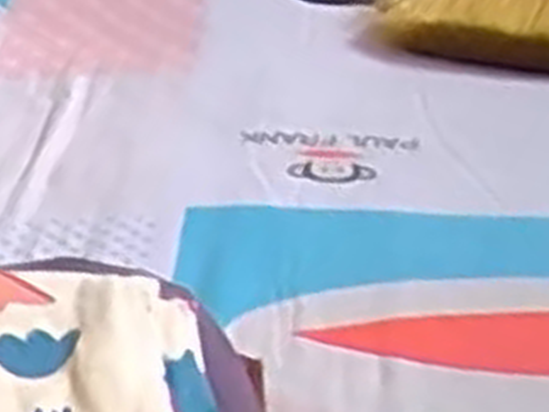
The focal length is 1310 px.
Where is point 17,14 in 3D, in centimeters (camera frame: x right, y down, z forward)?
(-20.3, -15.2, 103.4)

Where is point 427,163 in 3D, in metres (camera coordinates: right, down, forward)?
(0.100, -0.028, 0.884)

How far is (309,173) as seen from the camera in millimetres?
862

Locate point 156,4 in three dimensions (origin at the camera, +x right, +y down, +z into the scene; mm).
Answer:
(-94, -162, 1055)

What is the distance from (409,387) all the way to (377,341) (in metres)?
0.039

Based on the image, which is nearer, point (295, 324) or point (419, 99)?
point (295, 324)

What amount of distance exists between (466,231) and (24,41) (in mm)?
412

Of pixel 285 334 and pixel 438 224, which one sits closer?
pixel 285 334

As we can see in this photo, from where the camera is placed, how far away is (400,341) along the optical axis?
71.3 centimetres

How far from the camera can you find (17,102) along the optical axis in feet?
3.129

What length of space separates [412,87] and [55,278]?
475mm

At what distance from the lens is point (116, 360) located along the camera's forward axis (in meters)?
0.513

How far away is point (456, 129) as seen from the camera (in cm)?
91.7

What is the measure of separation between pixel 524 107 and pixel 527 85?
0.081ft

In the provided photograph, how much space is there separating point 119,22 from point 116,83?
0.097 m

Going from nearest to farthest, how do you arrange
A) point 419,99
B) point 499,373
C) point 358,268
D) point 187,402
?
point 187,402, point 499,373, point 358,268, point 419,99

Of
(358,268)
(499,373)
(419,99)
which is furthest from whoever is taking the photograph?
(419,99)

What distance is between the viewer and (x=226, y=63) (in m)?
1.009

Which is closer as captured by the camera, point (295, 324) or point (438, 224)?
point (295, 324)

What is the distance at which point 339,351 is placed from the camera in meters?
0.702

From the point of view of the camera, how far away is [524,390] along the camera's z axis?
0.679m

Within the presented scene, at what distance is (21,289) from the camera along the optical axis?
0.542 m

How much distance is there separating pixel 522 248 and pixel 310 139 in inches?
7.11
